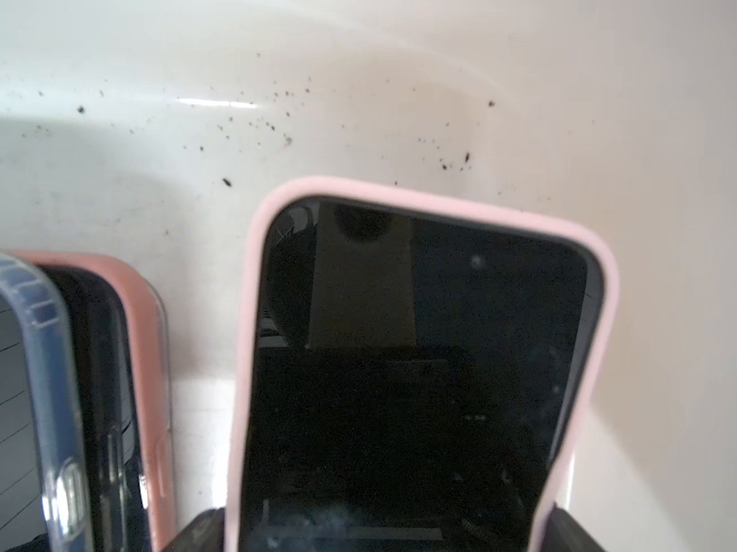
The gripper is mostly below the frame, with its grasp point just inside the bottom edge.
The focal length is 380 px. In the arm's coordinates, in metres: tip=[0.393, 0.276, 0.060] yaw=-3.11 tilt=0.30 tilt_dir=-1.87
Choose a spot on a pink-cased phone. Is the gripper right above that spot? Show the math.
Pink-cased phone: at (143, 308)
Where the gripper would land: (386, 530)
Offset right in the picture ≈ -0.064 m
Offset up in the picture ≈ 0.050 m
Picture right, in the arm's axes = (cos(yaw), sin(yaw)) = (cos(-3.11), sin(-3.11)) = (-1.000, -0.032)
Picture up, in the arm's axes = (-sin(yaw), cos(yaw)) = (0.032, -1.000)
Move = offset right × picture right + offset up × picture up = -0.064 × (-1.000, -0.032) + 0.050 × (0.032, -1.000) = (0.066, -0.048) m
Goal = tip + move = (0.393, 0.276) + (0.066, -0.048) = (0.459, 0.228) m
Distance to move = √(0.066² + (-0.048)²) = 0.082 m
Lined up (within 0.02 m)? 0.082 ≥ 0.02, so no
